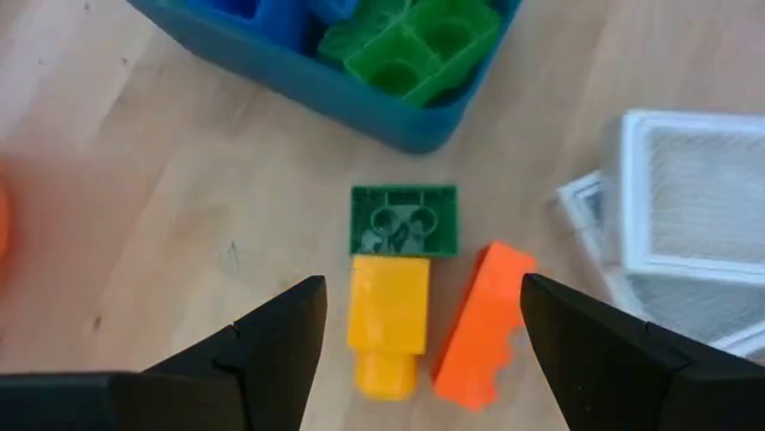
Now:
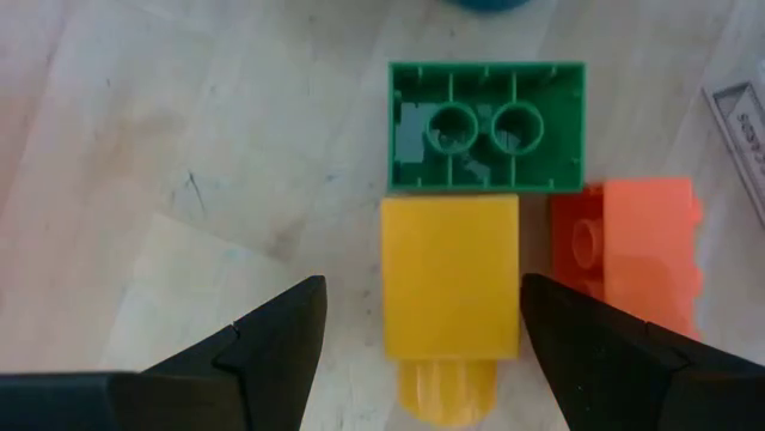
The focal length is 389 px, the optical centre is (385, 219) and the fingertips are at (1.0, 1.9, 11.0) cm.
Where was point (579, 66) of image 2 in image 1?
[454, 188]
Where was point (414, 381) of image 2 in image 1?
[365, 365]
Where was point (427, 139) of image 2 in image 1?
[372, 227]
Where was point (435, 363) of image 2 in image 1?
[378, 354]
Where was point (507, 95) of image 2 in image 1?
[418, 203]
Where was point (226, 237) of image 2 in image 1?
[249, 284]
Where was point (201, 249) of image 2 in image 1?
[233, 292]
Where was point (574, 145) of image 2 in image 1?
[453, 229]
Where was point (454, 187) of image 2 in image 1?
[389, 252]
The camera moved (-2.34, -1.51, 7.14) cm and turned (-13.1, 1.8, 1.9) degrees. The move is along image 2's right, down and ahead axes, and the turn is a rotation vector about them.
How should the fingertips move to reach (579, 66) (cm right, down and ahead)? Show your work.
Same point in image 1: (454, 188)
Lens distortion: small
Corrected for the turn = (454, 188) rotated by (13.1, -1.8, -1.9) degrees = (442, 93)
Disparity in x = 442 - 579 = -137 px
Pixels from centre = 442 - 385 = 57 px
Depth = (focal length * move right - pixels from centre * move ahead) / disparity = (389 * (-2.34) - 57 * 7.14) / (-137) = (-910.26 - 406.98) / (-137) = -1317.24 / (-137) = 9.6 cm
Right of the camera = (x - centre x) * depth / focal length = (579 - 385) * 9.6 / 389 = 4.8 cm
Down from the camera = (y - centre y) * depth / focal length = (66 - 219) * 9.6 / 389 = -3.8 cm
From the fingertips = (right, down, depth) - fingertips = (4.8, -3.8, 9.6) - (1.0, 1.9, 11.0) = (3.8, -5.7, -1.4) cm
Would the fingertips close on that exact spot? no
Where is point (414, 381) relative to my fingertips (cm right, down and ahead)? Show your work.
Same point in image 1: (365, 365)
Lens distortion: small
Corrected for the turn = (365, 365) rotated by (13.1, -1.8, -1.9) degrees = (357, 271)
Disparity in y = 271 - 381 = -110 px
Pixels from centre = 271 - 219 = 52 px
Depth = (focal length * move down - pixels from centre * move ahead) / disparity = (389 * (-1.51) - 52 * 7.14) / (-110) = (-587.39 - 371.28) / (-110) = -958.67 / (-110) = 8.7 cm
Right of the camera = (x - centre x) * depth / focal length = (414 - 385) * 8.7 / 389 = 0.6 cm
Down from the camera = (y - centre y) * depth / focal length = (381 - 219) * 8.7 / 389 = 3.6 cm
From the fingertips = (right, down, depth) - fingertips = (0.6, 3.6, 8.7) - (1.0, 1.9, 11.0) = (-0.4, 1.7, -2.3) cm
Would the fingertips close on that exact spot? maybe
